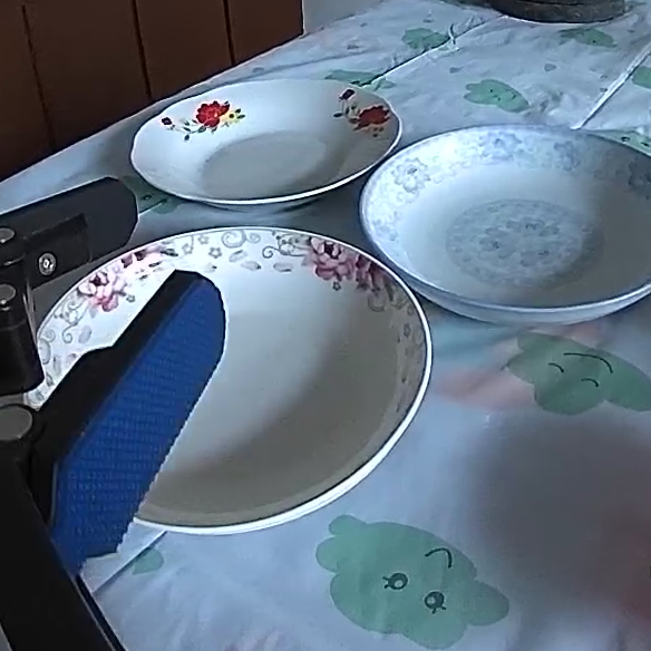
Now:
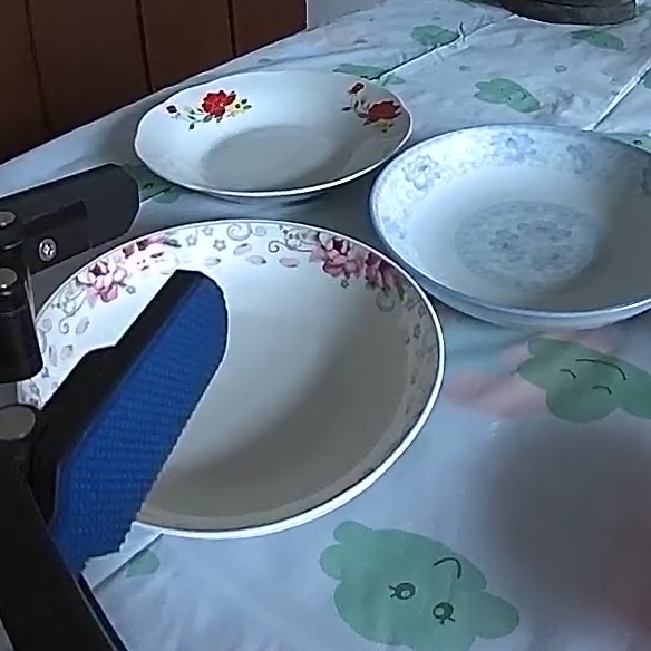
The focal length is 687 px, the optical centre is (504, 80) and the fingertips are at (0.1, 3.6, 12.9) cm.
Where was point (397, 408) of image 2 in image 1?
[389, 405]
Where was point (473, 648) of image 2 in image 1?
[465, 635]
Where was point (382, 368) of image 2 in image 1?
[374, 366]
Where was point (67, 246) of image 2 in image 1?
[66, 260]
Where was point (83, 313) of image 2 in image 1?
[84, 323]
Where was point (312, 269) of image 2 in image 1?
[305, 272]
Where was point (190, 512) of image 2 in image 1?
[190, 508]
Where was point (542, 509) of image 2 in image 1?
[532, 500]
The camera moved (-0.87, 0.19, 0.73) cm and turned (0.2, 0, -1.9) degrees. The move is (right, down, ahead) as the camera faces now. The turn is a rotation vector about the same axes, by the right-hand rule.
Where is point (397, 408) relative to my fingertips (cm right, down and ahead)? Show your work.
Match in image 1: (389, 405)
Lens distortion: too large to triangulate
Estimated depth ≈ 23.2 cm
Right of the camera ≈ -4.0 cm
Down from the camera ≈ 12.2 cm
From the fingertips = (right, down, depth) - fingertips = (-4.0, 12.2, 23.2) - (0.1, 3.6, 12.9) = (-4.1, 8.6, 10.3) cm
Between the fingers? no
